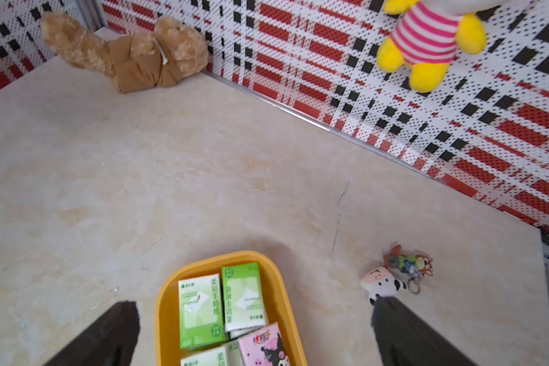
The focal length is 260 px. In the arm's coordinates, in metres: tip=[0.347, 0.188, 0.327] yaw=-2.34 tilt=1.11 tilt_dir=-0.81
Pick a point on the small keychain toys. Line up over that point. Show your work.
Small keychain toys: at (384, 282)
Spot straight below the gripper: (233, 363)
Offset right in the image ≈ 0.227 m
Offset up in the image ≈ 0.097 m
Image right, in the arm's axes = (cos(yaw), sin(yaw)) = (cos(-2.34), sin(-2.34)) = (-0.696, -0.718)
Image up, in the arm's axes = (-sin(yaw), cos(yaw)) = (0.718, -0.696)
Move = offset right · image right + offset up · image up = 0.227 · (-0.696, -0.718) + 0.097 · (0.718, -0.696) = (-0.088, -0.230) m
Target = tip + move = (0.347, 0.188) + (-0.088, -0.230) = (0.259, -0.042) m
Distance to move = √((-0.088)² + (-0.230)²) = 0.246 m
Lined up to begin with (within 0.02 m)? 0.246 ≥ 0.02, so no
